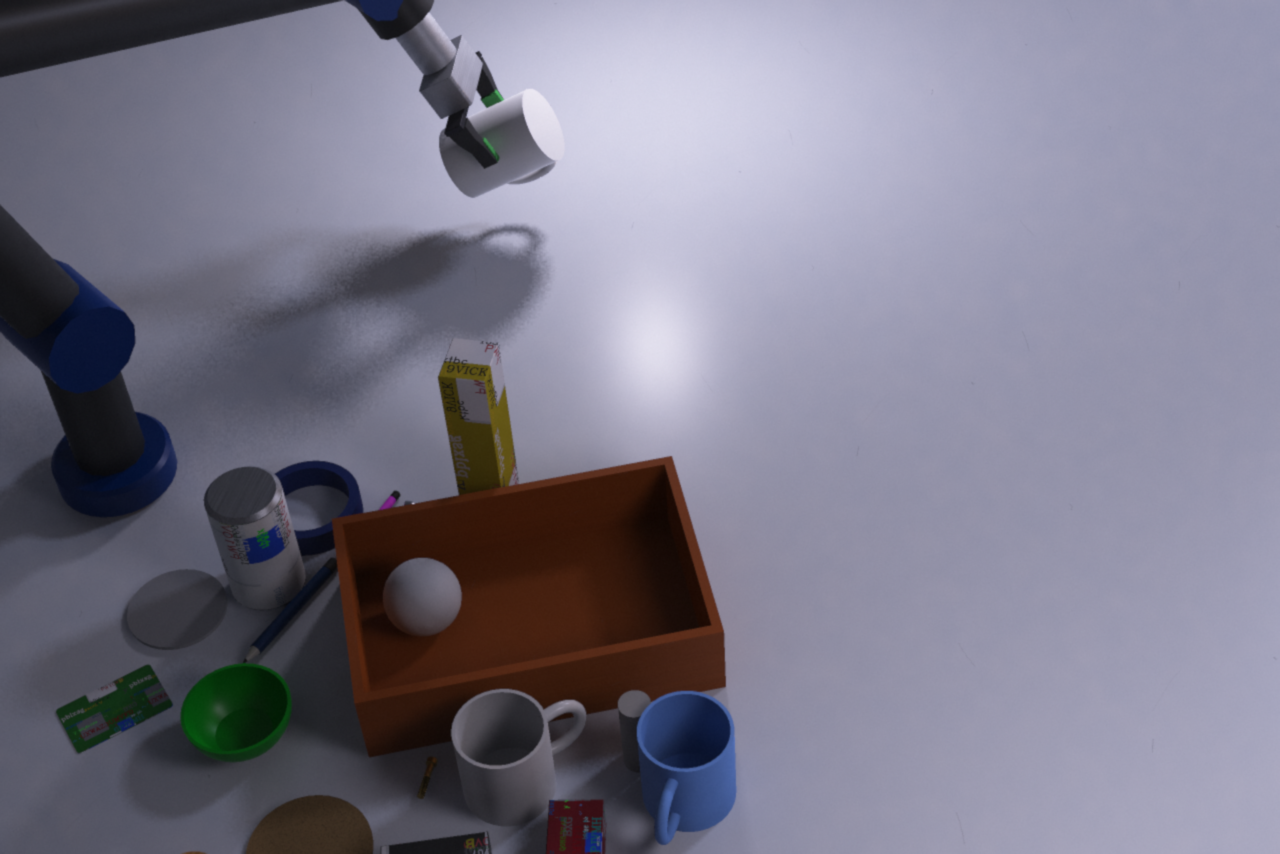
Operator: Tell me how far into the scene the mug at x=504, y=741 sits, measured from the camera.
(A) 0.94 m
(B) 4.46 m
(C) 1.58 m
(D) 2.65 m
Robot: C
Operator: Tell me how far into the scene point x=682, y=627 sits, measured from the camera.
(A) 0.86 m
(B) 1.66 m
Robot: B
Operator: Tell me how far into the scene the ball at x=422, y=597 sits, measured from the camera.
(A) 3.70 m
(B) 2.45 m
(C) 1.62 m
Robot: C
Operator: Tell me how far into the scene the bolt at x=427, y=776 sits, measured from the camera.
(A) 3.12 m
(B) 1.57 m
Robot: B
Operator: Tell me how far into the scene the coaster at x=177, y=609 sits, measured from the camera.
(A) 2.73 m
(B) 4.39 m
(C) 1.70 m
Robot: C
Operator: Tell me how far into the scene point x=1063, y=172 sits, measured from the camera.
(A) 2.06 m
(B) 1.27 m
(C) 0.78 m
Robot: A
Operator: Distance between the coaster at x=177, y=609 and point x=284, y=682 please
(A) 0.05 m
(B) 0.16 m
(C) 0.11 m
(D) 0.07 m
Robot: B
